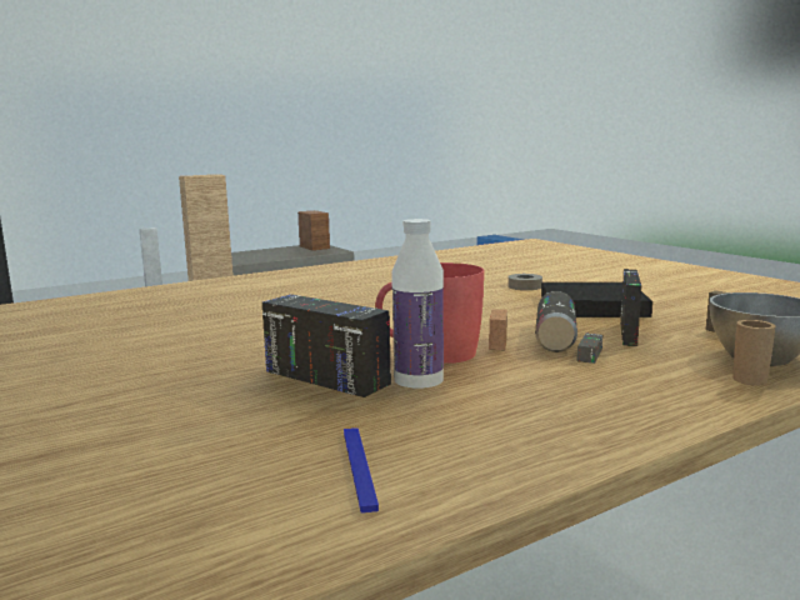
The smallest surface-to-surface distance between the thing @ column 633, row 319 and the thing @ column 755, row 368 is 5.3 inches.
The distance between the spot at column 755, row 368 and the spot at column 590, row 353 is 7.1 inches.
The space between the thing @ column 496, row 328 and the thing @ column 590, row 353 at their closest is 3.7 inches.
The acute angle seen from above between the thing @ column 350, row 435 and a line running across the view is 80 degrees.
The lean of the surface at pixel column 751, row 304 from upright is 9 degrees.
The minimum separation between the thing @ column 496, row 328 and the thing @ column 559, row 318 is 1.5 inches.
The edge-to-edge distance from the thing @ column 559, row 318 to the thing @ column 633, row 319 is 2.4 inches.
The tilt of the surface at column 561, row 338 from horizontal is 90 degrees.
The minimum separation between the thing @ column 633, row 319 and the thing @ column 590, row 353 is 1.4 inches.
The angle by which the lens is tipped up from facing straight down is 76 degrees.
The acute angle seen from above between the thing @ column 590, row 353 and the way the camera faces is 24 degrees.
